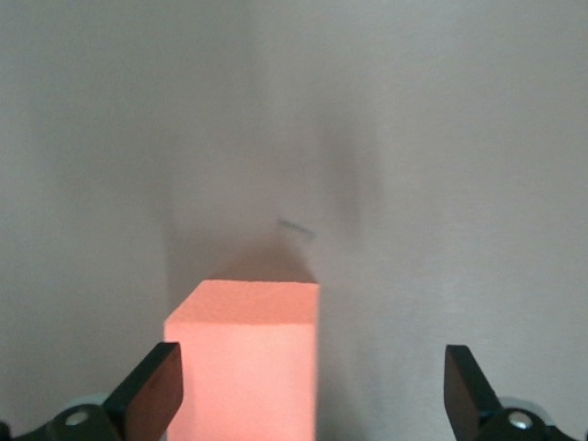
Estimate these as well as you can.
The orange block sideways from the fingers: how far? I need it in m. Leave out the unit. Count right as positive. -0.026
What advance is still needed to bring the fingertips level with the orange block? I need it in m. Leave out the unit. 0.010
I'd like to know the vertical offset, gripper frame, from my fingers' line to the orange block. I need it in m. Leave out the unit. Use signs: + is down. -0.010
